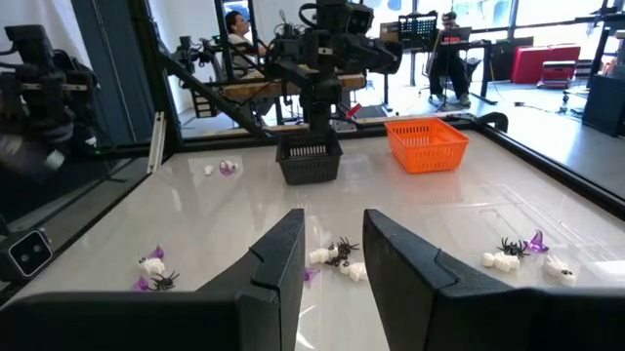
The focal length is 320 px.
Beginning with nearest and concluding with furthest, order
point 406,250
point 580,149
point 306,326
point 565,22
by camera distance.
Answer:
1. point 406,250
2. point 306,326
3. point 580,149
4. point 565,22

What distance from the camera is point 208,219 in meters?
0.469

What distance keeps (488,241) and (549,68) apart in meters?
4.039

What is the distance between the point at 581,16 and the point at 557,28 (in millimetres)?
203

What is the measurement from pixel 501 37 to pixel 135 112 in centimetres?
396.7

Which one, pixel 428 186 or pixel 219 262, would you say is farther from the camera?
pixel 428 186

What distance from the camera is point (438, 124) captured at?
24.98 inches

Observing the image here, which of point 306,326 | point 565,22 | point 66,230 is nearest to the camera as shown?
point 306,326

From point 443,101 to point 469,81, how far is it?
33.8cm

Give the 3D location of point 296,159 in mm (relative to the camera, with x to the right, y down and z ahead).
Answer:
(-24, -26, 520)

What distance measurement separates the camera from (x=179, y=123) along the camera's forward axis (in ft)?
2.523

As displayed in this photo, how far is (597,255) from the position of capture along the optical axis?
332mm

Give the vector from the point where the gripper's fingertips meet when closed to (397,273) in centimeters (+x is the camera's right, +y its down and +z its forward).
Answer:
(1.1, 0.5, -3.2)

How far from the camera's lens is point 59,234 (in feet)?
1.528

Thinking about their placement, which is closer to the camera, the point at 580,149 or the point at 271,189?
the point at 271,189

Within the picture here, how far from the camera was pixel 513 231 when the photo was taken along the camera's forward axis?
0.380 m

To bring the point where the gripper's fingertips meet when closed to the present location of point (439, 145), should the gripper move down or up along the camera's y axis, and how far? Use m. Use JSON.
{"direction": "up", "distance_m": 0.067}

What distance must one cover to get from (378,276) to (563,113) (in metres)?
4.068

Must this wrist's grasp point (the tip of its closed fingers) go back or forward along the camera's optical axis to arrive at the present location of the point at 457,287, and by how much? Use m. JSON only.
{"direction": "back", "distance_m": 0.049}

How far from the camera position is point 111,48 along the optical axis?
3.161 m

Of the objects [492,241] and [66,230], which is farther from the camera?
[66,230]

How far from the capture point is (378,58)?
20.60 inches

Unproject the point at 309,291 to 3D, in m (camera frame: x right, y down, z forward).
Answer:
(-0.002, 0.118, 0.323)

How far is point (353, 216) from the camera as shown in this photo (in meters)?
0.443

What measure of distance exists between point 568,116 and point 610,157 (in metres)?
1.104

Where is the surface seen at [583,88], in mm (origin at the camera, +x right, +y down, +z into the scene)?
(2808, -898, 3241)

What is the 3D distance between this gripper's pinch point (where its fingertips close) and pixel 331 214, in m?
0.344
